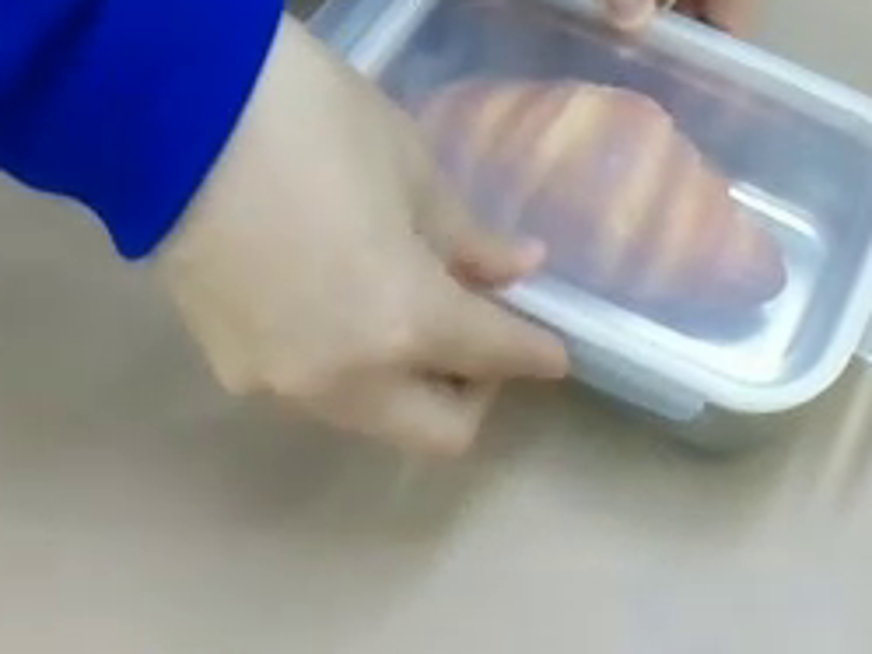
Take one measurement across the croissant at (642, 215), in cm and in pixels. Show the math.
Actual size ≈ 13.3 cm
Opposite edges: (463, 81), (760, 304)
Size in the image = sqrt((760 - 463)^2 + (304 - 81)^2) = 371 px
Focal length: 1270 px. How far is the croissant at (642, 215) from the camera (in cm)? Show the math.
Distance from the camera = focal length * actual size / size in the image = 1270 * 13.3 / 371 = 45.5 cm
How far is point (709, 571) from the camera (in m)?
0.404
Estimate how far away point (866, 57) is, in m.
0.523
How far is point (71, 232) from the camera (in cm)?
44.3
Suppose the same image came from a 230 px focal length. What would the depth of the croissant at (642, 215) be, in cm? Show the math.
Distance from the camera = focal length * actual size / size in the image = 230 * 13.3 / 371 = 8.2 cm
